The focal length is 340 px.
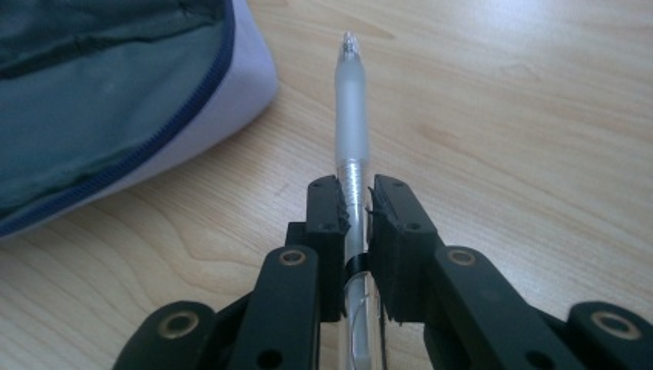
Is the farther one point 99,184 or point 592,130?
point 592,130

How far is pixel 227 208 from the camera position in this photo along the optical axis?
0.161 meters

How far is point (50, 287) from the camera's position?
15.0 cm

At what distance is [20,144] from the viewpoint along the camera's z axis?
170 mm

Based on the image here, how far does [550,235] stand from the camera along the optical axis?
0.493 feet

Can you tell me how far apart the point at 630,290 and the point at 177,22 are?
0.265m

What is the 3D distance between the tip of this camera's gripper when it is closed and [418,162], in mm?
68

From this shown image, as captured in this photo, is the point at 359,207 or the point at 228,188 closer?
the point at 359,207

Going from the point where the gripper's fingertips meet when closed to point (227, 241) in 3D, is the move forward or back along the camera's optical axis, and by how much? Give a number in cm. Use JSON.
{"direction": "forward", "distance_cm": 4.3}

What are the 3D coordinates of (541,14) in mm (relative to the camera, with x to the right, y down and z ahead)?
(131, -103, 200)

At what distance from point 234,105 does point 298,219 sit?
0.192ft

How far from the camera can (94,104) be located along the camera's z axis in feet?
0.579

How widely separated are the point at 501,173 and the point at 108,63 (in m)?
0.219

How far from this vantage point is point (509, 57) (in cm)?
18.9

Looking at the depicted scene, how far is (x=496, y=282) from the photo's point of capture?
6.3cm

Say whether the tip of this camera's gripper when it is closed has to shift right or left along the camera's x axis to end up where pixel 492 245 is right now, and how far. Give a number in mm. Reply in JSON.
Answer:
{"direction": "right", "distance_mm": 66}

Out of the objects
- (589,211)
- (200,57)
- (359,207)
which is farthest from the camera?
(200,57)

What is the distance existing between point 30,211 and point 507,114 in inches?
8.47

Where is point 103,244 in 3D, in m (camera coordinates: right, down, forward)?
(-0.104, 0.028, 0.157)

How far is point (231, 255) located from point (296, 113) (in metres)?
0.081

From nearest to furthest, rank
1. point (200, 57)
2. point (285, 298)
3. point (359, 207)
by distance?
point (285, 298), point (359, 207), point (200, 57)

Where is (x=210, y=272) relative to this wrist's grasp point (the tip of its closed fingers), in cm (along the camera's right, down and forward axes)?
(-6.1, 3.1, 3.8)

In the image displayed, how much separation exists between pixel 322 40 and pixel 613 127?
0.532ft

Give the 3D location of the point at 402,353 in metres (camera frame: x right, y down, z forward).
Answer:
(0.031, 0.067, 0.133)

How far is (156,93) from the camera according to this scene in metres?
0.172

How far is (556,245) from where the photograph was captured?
0.487 ft

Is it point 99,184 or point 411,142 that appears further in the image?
point 411,142
